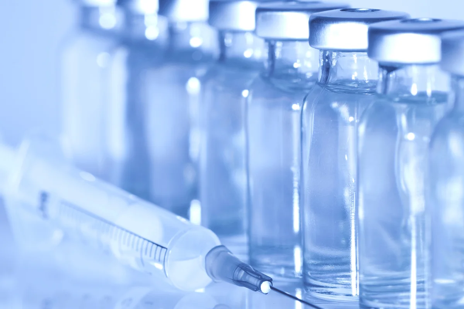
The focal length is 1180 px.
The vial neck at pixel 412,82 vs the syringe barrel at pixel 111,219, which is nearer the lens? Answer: the vial neck
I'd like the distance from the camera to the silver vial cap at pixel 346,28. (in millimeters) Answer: 226 millimeters
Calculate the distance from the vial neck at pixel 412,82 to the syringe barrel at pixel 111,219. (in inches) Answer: 3.5 inches
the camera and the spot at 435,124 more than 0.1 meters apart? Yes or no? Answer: yes
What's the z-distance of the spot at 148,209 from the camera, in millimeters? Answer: 273 millimeters
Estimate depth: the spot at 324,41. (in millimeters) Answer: 230 millimeters
